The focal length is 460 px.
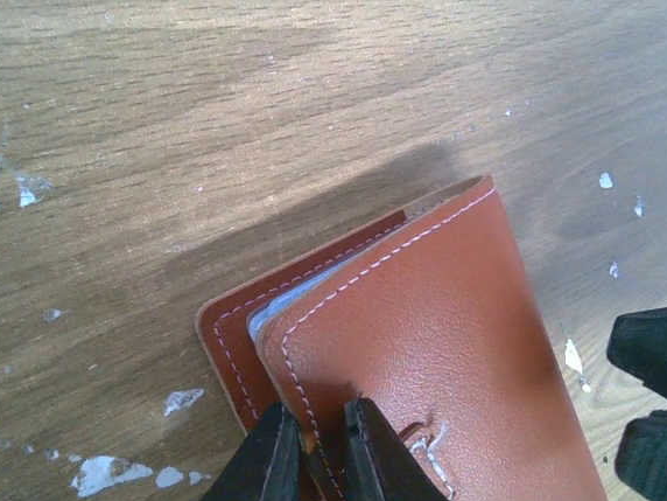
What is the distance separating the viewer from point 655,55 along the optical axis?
0.176m

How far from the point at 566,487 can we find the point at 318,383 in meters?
0.084

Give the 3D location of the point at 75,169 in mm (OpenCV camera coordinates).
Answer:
(-48, -15, 83)

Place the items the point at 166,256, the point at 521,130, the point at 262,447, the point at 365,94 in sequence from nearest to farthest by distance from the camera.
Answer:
1. the point at 262,447
2. the point at 166,256
3. the point at 365,94
4. the point at 521,130

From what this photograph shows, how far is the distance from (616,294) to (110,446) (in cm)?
16.7

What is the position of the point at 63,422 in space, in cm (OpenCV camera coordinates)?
(-5.0, 3.2, 8.2)

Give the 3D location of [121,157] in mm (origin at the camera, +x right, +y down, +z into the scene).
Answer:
(-41, -18, 87)

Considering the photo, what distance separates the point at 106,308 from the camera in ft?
0.281

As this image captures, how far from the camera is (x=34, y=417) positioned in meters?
0.080

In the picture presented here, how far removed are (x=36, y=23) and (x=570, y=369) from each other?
0.172m

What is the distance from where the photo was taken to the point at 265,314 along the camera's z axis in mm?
93

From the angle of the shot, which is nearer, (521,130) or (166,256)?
(166,256)

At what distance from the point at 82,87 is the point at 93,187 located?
0.019m

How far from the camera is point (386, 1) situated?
117mm

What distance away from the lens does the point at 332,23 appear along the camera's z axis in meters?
0.109

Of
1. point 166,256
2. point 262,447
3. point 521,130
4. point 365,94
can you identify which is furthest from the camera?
point 521,130

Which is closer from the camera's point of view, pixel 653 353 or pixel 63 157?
pixel 63 157

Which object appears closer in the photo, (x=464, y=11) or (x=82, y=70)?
(x=82, y=70)

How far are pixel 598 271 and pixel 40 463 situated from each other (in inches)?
6.68

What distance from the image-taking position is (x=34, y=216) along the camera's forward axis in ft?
0.262

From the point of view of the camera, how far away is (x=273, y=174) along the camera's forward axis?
0.102 metres

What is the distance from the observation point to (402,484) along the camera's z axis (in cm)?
6.0

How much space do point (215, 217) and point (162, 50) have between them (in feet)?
0.113
